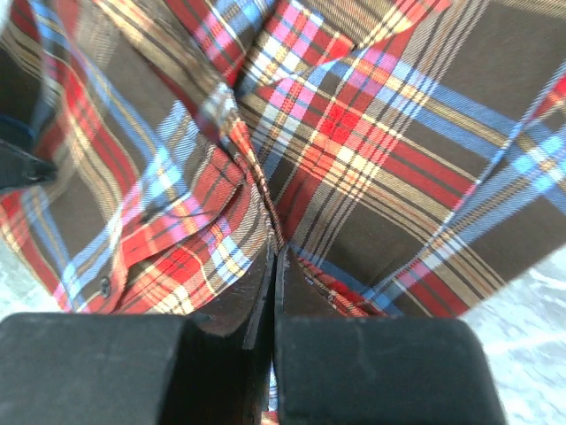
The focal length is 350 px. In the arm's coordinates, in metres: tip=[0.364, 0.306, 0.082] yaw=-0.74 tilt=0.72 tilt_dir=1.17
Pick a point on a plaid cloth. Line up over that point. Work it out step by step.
Plaid cloth: pixel (398, 133)
Spot straight below the gripper: (305, 226)
Offset right in the picture ≈ 0.047 m
Offset up in the picture ≈ 0.051 m
Picture right, in the arm's axes = (cos(yaw), sin(yaw)) = (cos(-0.74), sin(-0.74)) = (0.738, -0.674)
Picture up, in the arm's axes = (-sin(yaw), cos(yaw)) = (0.674, 0.738)
Move = offset right × picture right + offset up × picture up = 0.047 × (0.738, -0.674) + 0.051 × (0.674, 0.738) = (0.069, 0.006) m
Target = tip + move = (0.364, 0.306) + (0.069, 0.006) = (0.433, 0.312) m
Length of the move = √(0.069² + 0.006²) = 0.069 m
Already lined up (within 0.02 m)? 0.069 ≥ 0.02, so no
